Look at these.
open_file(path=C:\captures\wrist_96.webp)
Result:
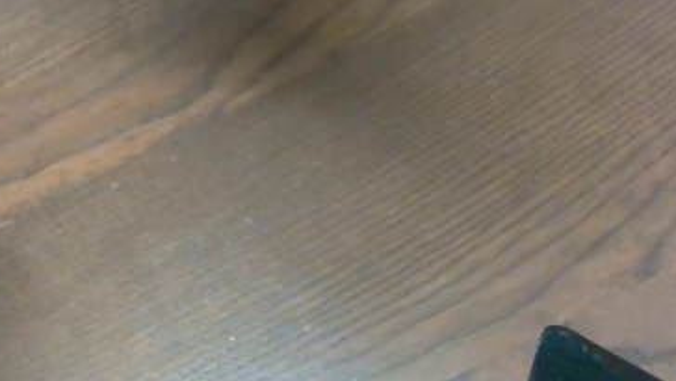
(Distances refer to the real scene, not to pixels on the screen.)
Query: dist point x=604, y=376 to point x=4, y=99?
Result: Roughly 35.1 centimeters.
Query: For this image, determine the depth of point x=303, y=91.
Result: About 34.2 centimeters from the camera.
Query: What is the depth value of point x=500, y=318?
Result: Depth: 32.9 centimeters.
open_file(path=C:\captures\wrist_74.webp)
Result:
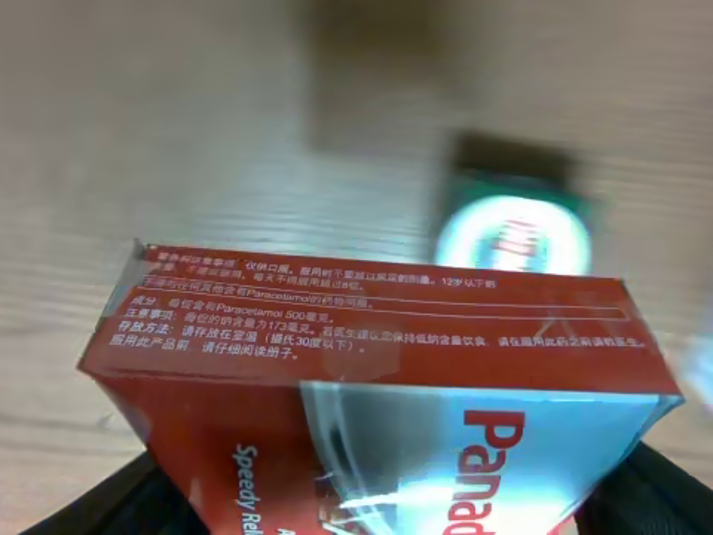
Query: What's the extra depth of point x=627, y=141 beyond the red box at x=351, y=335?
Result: 13.6 centimeters farther.
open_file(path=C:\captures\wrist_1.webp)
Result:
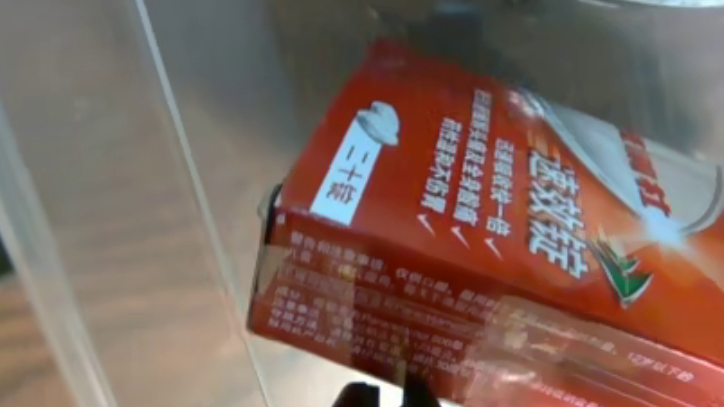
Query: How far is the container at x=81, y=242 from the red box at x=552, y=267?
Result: Approximately 13.7 centimeters.
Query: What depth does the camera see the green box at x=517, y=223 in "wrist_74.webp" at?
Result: 19.3 centimeters, roughly.
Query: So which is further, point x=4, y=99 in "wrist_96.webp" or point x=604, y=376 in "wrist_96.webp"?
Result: Point x=4, y=99 in "wrist_96.webp" lies farther out.
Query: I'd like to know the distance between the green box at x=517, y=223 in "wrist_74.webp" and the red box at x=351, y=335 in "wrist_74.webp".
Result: roughly 14.5 centimeters
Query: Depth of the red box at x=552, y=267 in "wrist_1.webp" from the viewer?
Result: I'd estimate 8.5 centimeters.
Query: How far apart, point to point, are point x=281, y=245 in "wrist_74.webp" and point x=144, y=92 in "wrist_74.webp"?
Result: Around 8.4 centimeters, point to point.
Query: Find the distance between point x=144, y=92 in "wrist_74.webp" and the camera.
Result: The depth is 19.9 centimeters.
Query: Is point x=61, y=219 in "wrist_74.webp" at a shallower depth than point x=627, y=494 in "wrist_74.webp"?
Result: Nope.
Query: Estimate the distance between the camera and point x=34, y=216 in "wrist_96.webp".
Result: That's 32.6 centimeters.
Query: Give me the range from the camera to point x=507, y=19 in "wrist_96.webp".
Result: It's 35.2 centimeters away.
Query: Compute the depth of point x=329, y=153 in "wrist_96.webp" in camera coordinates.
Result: It's about 33.8 centimeters away.
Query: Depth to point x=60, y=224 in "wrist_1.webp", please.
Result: Depth: 16.8 centimeters.
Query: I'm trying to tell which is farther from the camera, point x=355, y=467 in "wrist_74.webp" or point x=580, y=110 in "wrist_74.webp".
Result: Probably point x=580, y=110 in "wrist_74.webp".
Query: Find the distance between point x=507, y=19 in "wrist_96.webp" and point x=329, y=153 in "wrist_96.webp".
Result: About 12.5 centimeters.
